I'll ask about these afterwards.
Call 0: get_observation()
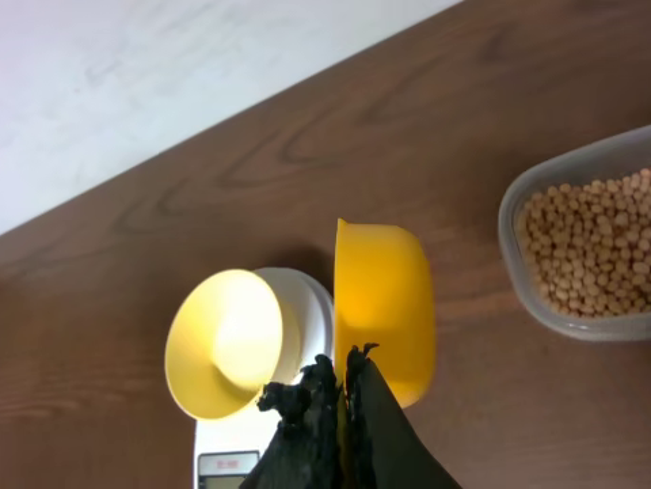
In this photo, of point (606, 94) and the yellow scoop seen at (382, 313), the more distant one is point (606, 94).
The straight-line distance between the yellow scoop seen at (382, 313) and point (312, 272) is 33.2 centimetres.
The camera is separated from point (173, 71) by 53.1 centimetres.
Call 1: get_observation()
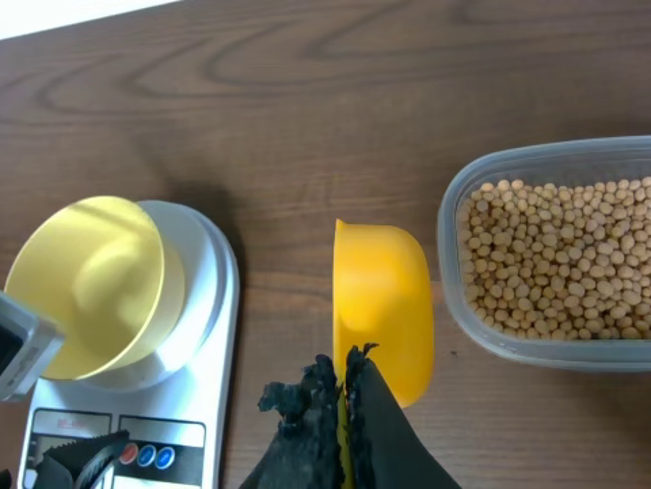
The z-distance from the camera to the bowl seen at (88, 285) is 32.6 centimetres.
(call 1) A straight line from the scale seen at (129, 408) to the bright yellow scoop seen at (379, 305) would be 26.7 centimetres long.
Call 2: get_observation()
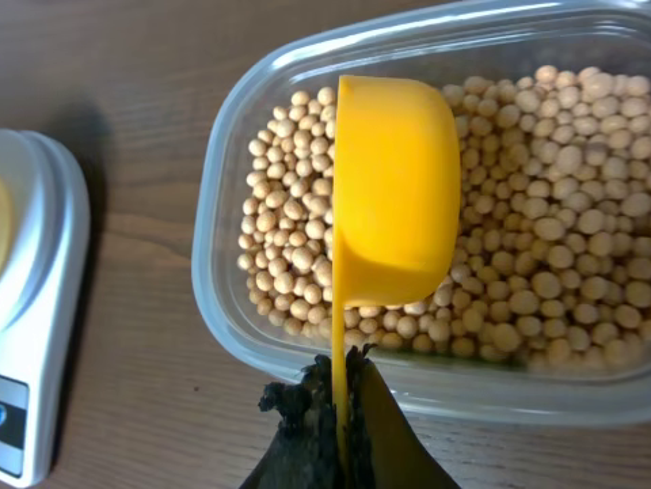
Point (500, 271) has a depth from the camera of 13.8 centimetres.
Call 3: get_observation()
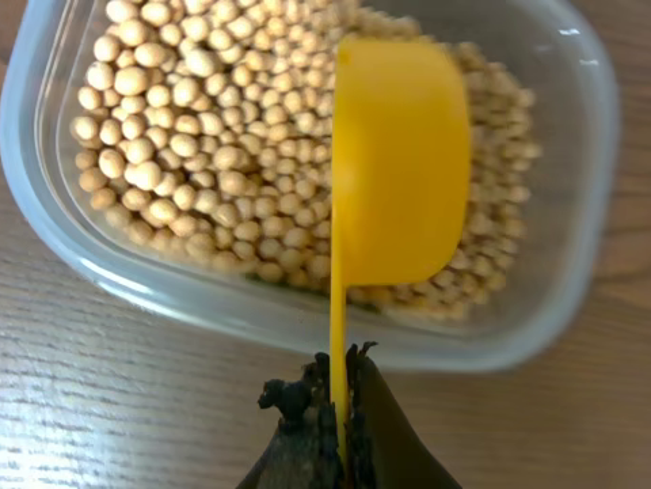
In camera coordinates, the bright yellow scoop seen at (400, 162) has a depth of 9.7 centimetres.
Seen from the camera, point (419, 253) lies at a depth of 10.2 centimetres.
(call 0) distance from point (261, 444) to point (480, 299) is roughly 21.6 centimetres
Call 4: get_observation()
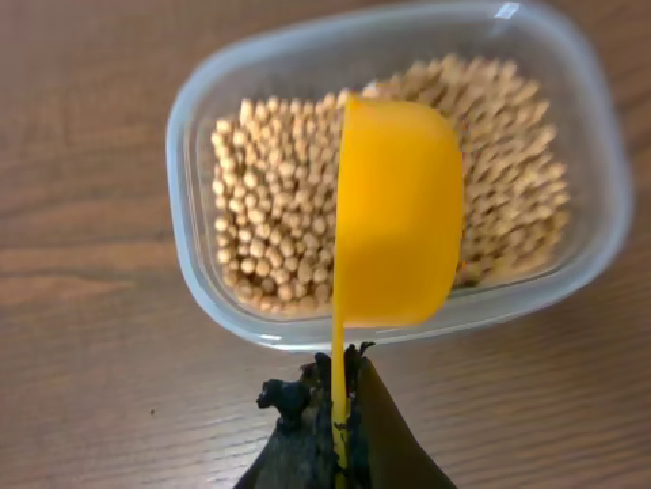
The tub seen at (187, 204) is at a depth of 16.1 centimetres.
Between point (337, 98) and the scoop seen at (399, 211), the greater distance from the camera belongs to point (337, 98).
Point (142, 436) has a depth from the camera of 22.0 centimetres.
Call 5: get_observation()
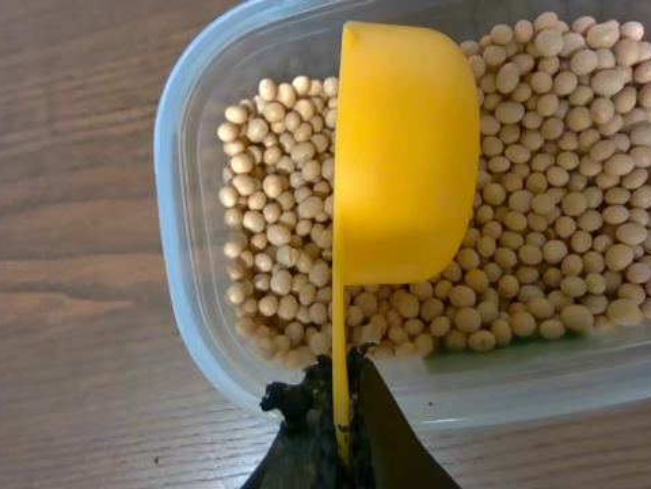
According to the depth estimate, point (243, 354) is 11.5 centimetres from the camera.
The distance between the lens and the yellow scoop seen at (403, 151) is 9.8 centimetres.
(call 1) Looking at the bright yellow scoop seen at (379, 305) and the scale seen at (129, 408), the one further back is the scale.
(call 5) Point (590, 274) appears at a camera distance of 12.4 centimetres.
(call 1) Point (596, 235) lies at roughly 24.5 centimetres from the camera.
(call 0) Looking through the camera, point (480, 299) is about 34.7 centimetres away.
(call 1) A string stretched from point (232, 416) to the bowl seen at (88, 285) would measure 14.3 centimetres.
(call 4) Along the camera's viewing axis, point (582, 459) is 20.5 centimetres out.
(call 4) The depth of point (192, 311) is 22.8 centimetres.
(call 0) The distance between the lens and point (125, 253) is 60.6 centimetres.
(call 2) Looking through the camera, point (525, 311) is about 13.0 centimetres away.
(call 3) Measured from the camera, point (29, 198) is 9.6 centimetres away.
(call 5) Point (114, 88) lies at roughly 20.2 centimetres from the camera.
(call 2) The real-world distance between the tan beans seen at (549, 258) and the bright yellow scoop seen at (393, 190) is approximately 6.1 centimetres.
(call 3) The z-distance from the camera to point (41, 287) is 16.0 centimetres.
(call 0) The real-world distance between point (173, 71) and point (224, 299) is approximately 30.9 centimetres.
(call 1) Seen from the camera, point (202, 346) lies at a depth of 30.6 centimetres.
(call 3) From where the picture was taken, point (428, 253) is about 10.2 centimetres away.
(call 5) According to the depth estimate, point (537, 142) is 13.4 centimetres from the camera.
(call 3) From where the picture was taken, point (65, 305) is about 16.2 centimetres away.
